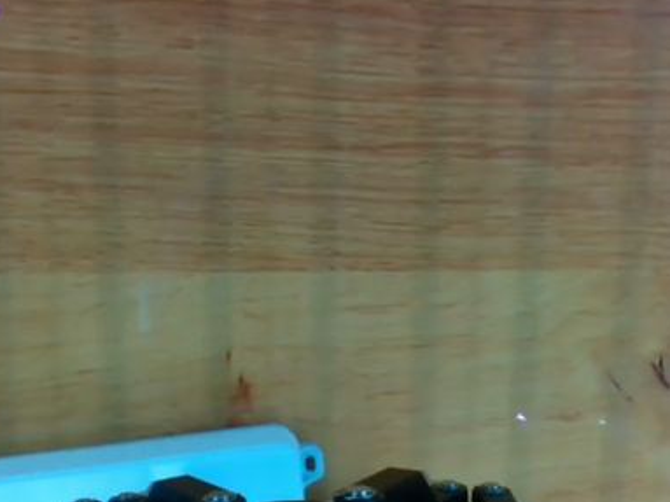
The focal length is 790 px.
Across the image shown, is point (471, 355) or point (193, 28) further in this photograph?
point (471, 355)

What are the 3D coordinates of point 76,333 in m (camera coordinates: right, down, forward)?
(-0.095, 0.030, 0.284)

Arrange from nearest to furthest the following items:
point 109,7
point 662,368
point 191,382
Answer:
point 109,7, point 191,382, point 662,368

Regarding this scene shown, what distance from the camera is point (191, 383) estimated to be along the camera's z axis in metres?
0.293

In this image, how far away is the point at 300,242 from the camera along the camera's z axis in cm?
29.1

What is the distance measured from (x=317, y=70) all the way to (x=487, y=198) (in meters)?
0.079

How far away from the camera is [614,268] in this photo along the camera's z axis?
1.013 feet

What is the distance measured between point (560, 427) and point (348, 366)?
88mm

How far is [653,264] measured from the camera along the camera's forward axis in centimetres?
31.1

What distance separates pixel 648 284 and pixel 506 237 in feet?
0.195

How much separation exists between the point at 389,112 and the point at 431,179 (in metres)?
0.029

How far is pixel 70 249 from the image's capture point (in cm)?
28.0

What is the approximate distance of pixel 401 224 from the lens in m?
0.296

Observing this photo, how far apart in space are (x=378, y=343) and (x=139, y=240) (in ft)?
0.320

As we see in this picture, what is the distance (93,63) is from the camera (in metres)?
0.274

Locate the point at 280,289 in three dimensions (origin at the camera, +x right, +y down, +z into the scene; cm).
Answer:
(-2.0, 1.4, 29.3)

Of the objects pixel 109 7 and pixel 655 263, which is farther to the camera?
pixel 655 263

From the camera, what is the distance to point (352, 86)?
0.287m

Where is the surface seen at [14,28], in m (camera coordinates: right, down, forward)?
(-0.109, -0.076, 0.269)

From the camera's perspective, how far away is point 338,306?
297 mm

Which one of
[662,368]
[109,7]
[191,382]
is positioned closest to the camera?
[109,7]

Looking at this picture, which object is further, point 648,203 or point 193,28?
point 648,203

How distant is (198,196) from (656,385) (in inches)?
7.61
